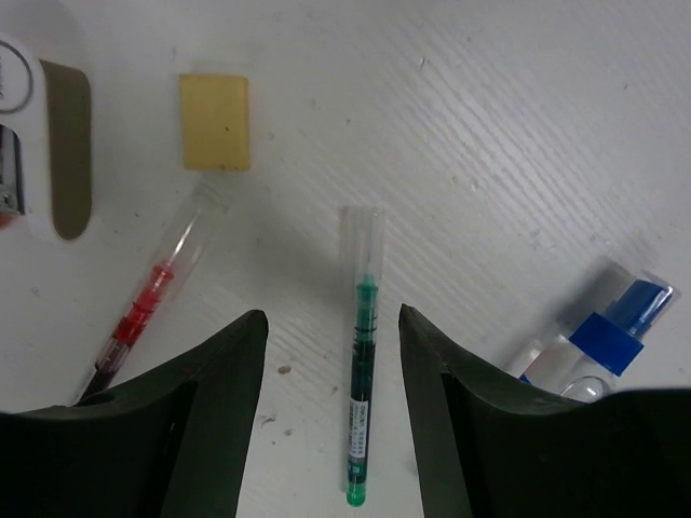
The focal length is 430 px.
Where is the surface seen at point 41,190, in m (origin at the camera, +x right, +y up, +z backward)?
(-0.099, 0.023, -0.136)

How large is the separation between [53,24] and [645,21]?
0.209 meters

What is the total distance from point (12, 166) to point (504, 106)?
172 mm

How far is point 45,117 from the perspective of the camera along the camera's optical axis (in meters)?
0.130

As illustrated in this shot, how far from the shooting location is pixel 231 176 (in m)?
0.161

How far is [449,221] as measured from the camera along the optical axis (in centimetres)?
17.1

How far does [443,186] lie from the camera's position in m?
0.167

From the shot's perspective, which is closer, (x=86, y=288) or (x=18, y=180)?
(x=18, y=180)

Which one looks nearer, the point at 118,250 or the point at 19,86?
the point at 19,86

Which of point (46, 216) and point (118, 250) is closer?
point (46, 216)

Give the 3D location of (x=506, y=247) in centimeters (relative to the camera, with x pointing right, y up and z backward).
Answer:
(6.5, 0.6, -17.5)

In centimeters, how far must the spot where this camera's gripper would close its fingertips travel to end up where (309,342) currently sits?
3.9

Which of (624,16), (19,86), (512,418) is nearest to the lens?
(512,418)

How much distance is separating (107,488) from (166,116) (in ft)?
0.437

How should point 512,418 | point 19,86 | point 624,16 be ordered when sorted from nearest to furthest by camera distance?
point 512,418, point 19,86, point 624,16

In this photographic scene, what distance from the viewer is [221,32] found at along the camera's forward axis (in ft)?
0.483

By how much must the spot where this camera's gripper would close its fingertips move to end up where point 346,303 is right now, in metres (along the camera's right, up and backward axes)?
(0.004, 0.002, -0.029)

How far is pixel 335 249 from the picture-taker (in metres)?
0.172

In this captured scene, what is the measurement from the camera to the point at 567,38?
0.504ft

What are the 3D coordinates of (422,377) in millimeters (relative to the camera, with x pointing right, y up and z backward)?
(17, -27, -99)

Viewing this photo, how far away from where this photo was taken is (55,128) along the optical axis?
0.134 m

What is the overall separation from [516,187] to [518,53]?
0.049 metres

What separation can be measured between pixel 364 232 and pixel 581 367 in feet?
0.335

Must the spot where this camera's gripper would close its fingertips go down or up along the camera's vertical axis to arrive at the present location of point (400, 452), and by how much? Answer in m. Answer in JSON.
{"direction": "down", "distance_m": 0.071}

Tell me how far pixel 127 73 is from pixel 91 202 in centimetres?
4.9

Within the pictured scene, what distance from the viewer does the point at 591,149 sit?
165 mm

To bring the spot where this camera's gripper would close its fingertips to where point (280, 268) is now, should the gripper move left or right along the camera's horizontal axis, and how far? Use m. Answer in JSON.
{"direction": "left", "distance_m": 0.022}
